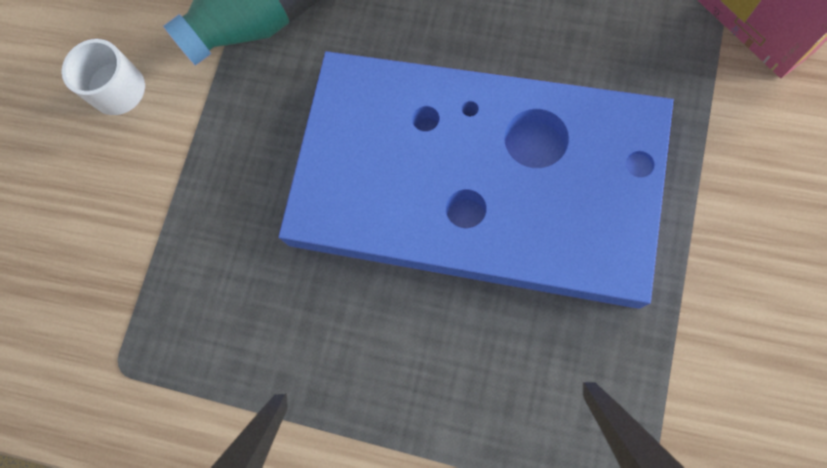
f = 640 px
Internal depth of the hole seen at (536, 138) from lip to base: 20 millimetres
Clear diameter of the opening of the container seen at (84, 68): 34 millimetres
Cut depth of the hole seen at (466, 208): 21 millimetres
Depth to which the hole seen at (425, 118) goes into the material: 20 millimetres
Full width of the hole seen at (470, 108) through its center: 11 millimetres
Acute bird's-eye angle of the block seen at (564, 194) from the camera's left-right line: 11°
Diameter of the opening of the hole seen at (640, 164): 17 millimetres
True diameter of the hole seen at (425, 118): 17 millimetres
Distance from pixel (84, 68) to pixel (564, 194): 325 millimetres
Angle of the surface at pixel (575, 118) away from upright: 90°
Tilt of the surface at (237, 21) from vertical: 26°
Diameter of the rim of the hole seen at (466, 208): 24 millimetres
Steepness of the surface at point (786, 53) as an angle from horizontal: 90°
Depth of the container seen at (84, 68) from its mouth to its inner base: 26 millimetres
